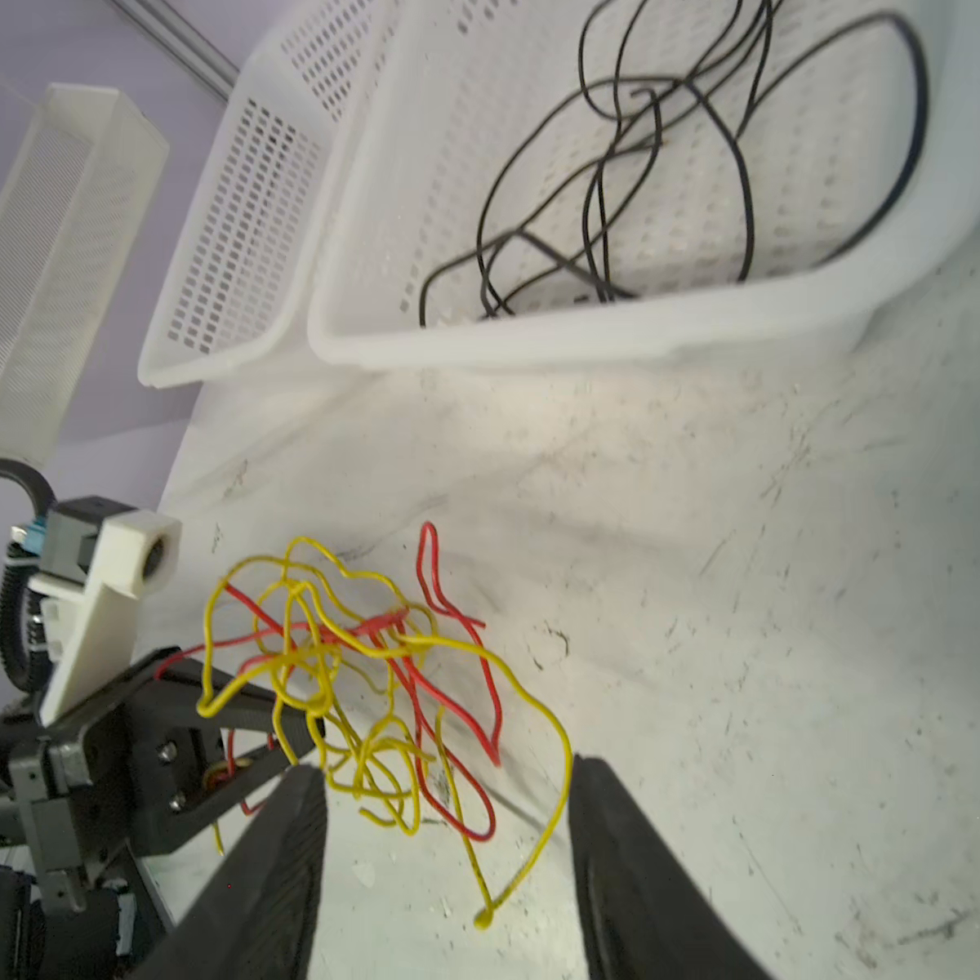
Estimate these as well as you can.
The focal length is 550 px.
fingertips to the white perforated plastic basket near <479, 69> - right: 29 mm, up: 144 mm and forward: 349 mm
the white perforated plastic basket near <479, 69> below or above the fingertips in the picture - above
